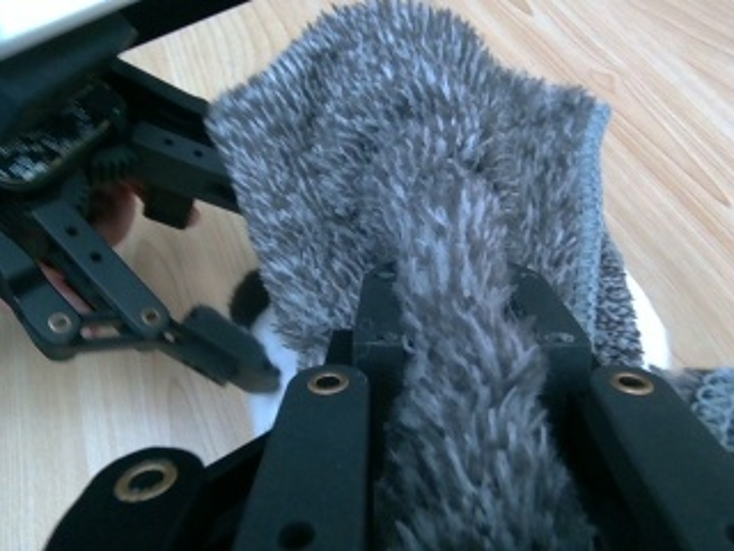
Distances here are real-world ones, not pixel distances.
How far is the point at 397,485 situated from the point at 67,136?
0.494ft

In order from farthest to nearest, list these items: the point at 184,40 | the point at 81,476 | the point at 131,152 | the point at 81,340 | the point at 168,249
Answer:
the point at 184,40
the point at 168,249
the point at 81,476
the point at 131,152
the point at 81,340

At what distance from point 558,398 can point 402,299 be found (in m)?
0.030

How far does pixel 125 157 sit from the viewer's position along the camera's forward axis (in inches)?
6.99

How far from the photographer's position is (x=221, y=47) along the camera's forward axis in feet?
1.186

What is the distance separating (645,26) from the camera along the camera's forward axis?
295mm

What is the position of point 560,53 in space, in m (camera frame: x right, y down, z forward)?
(0.120, -0.137, 0.298)

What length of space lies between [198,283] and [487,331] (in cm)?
22.4

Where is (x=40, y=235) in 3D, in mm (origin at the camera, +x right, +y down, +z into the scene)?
(-97, -12, 156)

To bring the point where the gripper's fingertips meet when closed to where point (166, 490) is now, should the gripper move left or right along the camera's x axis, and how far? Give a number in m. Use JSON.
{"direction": "left", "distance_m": 0.041}

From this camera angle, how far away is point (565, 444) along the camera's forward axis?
7.4 cm

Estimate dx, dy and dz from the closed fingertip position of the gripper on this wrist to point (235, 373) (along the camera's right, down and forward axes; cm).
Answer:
(-6.0, 2.5, 5.3)

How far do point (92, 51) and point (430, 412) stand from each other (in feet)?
0.459

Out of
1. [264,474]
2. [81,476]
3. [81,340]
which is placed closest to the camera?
[264,474]

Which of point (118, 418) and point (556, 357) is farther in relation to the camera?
point (118, 418)

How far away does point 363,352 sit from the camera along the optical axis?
0.078m

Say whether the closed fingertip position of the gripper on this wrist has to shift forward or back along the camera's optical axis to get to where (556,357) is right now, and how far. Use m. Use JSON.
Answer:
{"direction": "back", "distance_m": 0.037}

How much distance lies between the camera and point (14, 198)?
0.501 ft

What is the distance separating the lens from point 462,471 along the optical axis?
0.067m

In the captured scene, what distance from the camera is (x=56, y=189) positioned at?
160 mm

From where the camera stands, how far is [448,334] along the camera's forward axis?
0.257 ft

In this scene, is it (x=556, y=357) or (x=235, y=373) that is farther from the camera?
(x=235, y=373)

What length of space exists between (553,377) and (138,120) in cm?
17.4

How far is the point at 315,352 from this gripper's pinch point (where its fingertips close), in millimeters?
32

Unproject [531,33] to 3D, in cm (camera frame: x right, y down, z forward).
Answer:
(10.5, -15.5, 31.1)

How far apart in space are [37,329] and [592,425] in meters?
0.144
